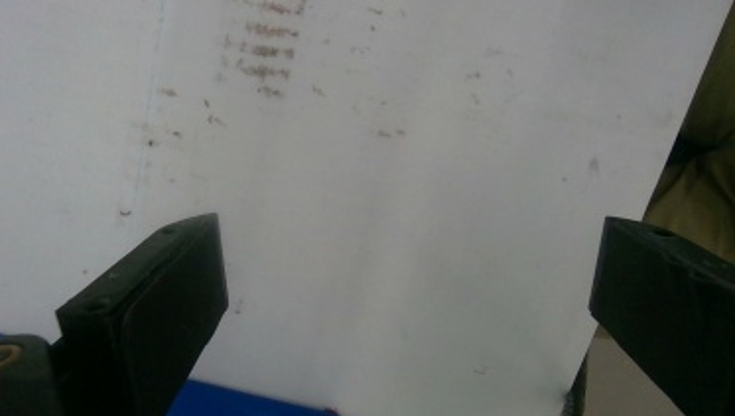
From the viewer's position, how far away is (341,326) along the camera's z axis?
0.273 meters

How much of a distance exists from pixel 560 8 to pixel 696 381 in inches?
8.62

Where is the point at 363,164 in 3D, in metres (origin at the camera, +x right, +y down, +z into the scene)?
(-0.002, -0.025, 0.251)

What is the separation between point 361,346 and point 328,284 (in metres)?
0.046

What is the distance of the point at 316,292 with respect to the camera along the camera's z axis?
0.269 m

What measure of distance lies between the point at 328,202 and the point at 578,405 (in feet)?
0.679

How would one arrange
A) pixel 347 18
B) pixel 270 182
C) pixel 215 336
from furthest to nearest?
pixel 215 336 > pixel 270 182 > pixel 347 18

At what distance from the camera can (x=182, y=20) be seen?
0.775ft

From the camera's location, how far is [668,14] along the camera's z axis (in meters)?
0.231

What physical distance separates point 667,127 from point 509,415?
202 mm

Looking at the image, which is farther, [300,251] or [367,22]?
[300,251]

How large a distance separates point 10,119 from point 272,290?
18.5cm

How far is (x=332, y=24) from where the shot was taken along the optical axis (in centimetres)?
23.5

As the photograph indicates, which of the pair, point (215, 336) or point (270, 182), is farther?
point (215, 336)

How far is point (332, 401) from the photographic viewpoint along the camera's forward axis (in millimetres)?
284

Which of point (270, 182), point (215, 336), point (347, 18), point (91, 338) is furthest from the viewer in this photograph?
point (215, 336)

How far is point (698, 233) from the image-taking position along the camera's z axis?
14.48 inches

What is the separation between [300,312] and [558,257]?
16.3cm

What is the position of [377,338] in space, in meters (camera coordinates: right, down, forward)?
(0.006, 0.083, 0.274)

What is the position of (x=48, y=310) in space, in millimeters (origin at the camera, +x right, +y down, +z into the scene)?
(-208, 67, 276)

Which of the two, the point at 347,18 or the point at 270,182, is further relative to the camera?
the point at 270,182

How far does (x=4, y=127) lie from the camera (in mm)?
251

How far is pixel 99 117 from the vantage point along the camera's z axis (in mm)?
249
